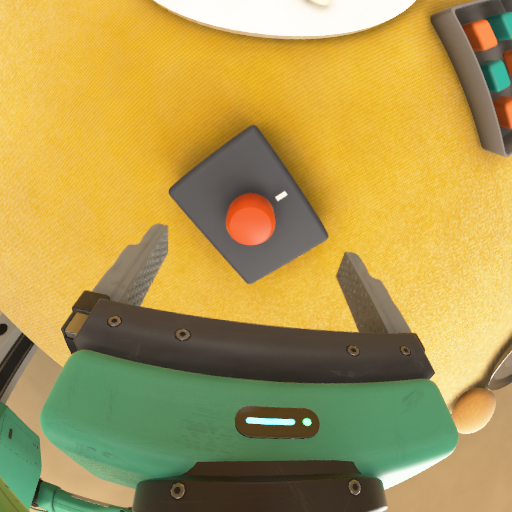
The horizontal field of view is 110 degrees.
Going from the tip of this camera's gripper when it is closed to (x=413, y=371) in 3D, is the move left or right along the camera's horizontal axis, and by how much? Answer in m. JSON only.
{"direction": "right", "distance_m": 0.049}

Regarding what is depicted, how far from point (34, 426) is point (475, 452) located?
103.54 inches

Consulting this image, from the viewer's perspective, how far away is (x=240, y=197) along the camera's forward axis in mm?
226

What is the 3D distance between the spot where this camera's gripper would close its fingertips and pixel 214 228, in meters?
0.094

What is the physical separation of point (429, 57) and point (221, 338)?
333mm

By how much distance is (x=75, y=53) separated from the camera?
18.4cm

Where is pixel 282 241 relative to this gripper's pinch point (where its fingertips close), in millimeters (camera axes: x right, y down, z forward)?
(25, -11, 90)

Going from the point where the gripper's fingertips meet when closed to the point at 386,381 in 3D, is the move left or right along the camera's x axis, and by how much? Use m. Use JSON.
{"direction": "right", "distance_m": 0.039}

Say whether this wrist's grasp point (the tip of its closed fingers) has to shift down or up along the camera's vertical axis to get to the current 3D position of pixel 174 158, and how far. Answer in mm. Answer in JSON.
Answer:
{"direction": "up", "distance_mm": 99}

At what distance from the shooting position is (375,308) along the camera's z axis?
11.7 cm

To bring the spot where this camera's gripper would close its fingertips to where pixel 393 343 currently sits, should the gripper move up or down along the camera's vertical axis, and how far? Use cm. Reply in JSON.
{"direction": "down", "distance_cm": 3.2}

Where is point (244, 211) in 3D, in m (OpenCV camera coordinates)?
(-0.009, -0.036, 0.211)

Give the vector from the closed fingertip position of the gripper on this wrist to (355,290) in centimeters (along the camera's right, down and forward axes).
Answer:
(5.5, 2.2, -2.3)

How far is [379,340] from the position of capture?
0.079 m

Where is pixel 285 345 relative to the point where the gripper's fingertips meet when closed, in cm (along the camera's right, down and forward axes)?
(0.8, 2.8, -9.2)

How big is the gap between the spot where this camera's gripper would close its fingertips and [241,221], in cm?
5.6

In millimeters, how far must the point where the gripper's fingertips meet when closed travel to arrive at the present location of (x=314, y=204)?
144

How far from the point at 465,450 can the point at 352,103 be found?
2172 mm

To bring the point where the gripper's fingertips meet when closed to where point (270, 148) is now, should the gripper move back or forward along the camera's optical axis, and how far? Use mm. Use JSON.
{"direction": "forward", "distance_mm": 47}

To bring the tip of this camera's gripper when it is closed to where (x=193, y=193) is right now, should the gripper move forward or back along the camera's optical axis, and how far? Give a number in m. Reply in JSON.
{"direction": "forward", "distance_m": 0.065}
